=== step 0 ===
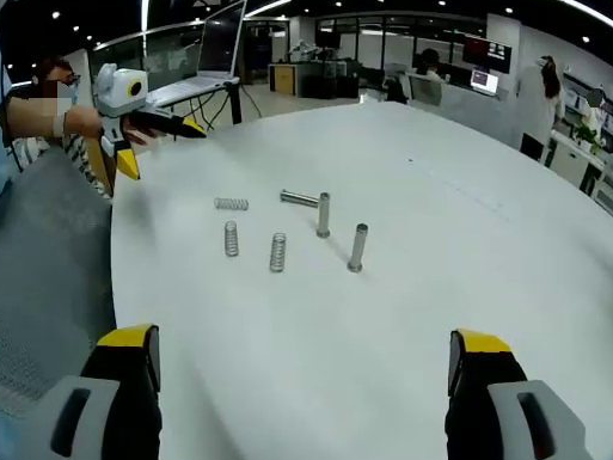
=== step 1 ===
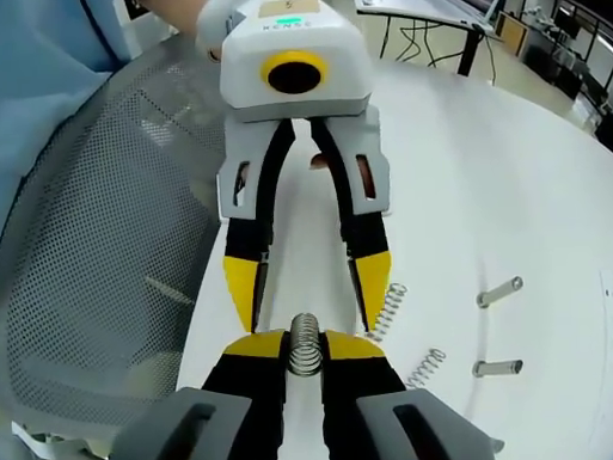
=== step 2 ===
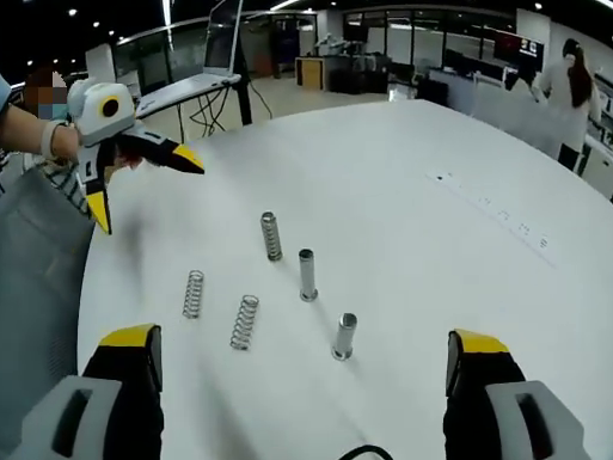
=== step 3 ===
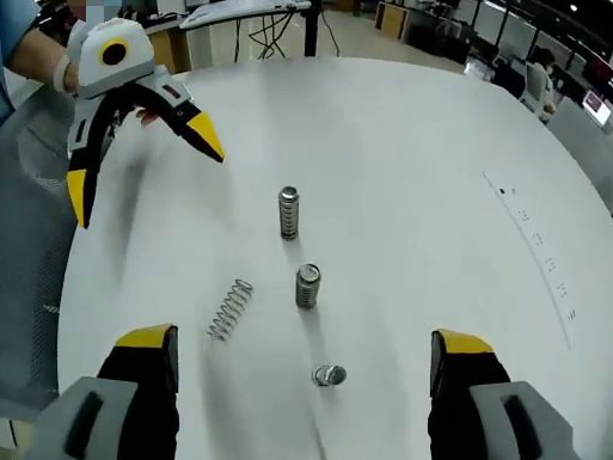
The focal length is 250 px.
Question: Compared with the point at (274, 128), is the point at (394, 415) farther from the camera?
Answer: no

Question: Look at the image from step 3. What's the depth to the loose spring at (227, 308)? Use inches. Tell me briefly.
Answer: That's 7.5 inches.

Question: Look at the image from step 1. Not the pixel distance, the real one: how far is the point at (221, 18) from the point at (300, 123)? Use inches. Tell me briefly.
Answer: Best guess: 9.8 inches.

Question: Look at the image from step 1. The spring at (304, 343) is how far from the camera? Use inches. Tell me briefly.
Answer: 4.0 inches or so.

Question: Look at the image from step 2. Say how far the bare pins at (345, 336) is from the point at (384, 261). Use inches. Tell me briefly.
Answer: About 4.8 inches, straight-line.

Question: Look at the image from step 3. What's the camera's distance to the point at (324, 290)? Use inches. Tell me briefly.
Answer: Close to 8.0 inches.

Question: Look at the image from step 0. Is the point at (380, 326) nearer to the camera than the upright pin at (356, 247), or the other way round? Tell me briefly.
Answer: The point at (380, 326), I think.

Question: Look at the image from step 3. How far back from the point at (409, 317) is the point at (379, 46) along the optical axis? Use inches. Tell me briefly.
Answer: Just about 110.0 inches.

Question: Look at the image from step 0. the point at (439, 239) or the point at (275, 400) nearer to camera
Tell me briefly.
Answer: That would be the point at (275, 400).

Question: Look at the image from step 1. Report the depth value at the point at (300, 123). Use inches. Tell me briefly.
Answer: The camera is 12.8 inches from the point at (300, 123).

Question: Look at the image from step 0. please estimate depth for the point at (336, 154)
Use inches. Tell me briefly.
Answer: It's roughly 20.5 inches from the lens.

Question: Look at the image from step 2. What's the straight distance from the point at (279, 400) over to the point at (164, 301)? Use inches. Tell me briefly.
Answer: The distance is about 6.1 inches.

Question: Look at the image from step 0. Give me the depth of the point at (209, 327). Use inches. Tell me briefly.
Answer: 8.4 inches or so.

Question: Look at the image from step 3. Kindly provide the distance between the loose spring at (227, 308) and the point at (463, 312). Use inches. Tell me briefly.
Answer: About 8.2 inches.

